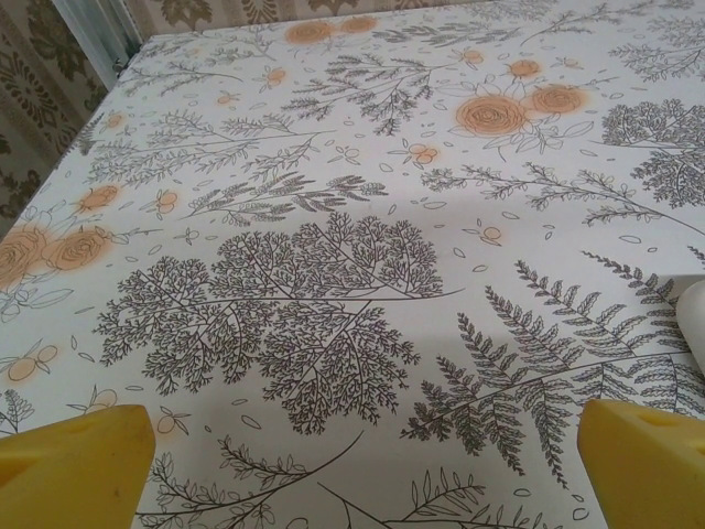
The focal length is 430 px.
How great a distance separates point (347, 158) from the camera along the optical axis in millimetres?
245

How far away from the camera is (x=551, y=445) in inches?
5.58

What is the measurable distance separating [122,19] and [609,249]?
46.1 centimetres

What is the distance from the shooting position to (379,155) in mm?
242

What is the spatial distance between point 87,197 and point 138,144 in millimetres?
50

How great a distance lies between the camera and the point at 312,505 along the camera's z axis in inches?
5.49

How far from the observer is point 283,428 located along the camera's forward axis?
0.512 ft

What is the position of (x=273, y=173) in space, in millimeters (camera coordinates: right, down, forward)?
(-47, -52, 245)

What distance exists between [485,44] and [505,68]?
0.04 meters

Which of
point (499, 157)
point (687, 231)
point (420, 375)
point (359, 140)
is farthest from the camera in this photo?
point (359, 140)

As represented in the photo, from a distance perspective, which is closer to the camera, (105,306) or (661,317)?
(661,317)

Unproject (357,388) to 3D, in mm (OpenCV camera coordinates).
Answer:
(0, 47, 162)

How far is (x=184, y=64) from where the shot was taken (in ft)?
1.12

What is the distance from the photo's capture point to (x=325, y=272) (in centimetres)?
19.7

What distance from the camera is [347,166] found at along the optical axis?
0.24m

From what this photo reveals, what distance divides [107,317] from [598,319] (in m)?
0.21

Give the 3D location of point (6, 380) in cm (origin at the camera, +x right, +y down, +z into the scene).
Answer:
(-15.1, 5.0, 18.3)

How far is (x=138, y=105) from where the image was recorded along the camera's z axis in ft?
1.02

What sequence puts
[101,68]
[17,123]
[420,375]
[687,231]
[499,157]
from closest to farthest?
[420,375]
[687,231]
[499,157]
[17,123]
[101,68]

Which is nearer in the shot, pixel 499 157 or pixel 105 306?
pixel 105 306

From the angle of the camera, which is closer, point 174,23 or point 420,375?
point 420,375

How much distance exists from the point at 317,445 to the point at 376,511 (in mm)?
29

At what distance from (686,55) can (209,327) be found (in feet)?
1.06
